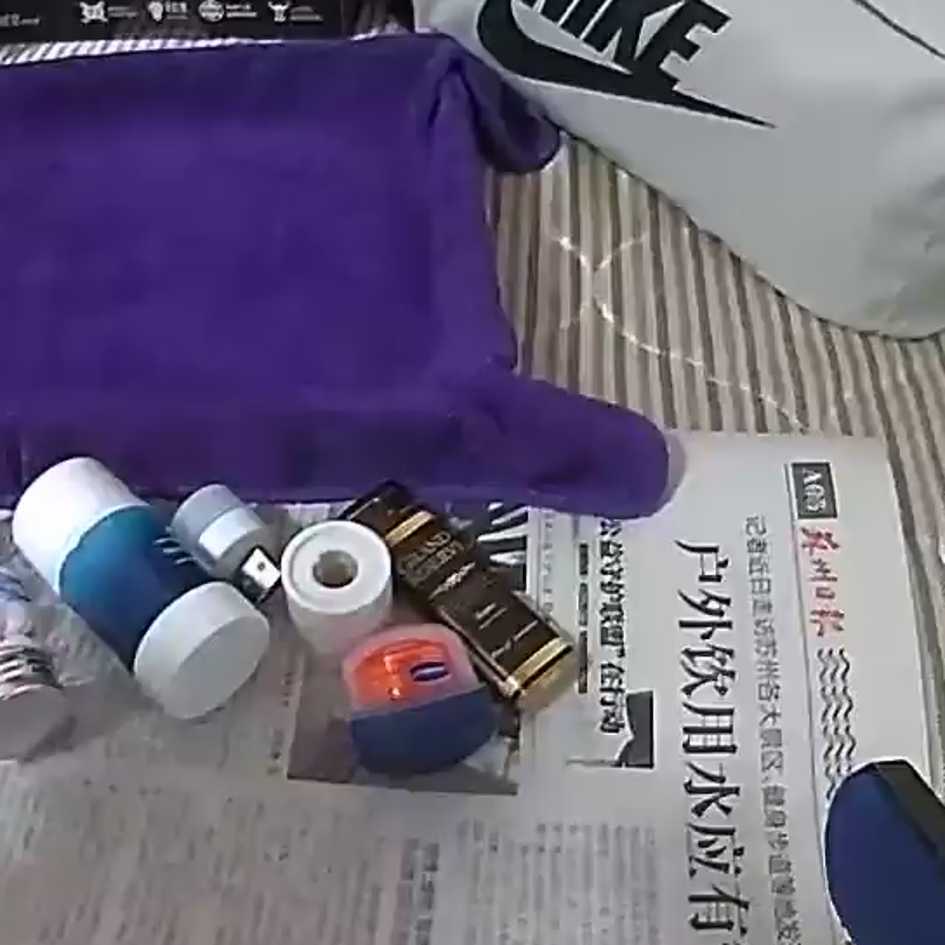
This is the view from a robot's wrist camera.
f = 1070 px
Would rotating the camera to the right push the small white cap at <211, 636> further from the centre of view?
yes
Turned upside down by a half turn, would the image show the small white cap at <211, 636> in its right half?
yes
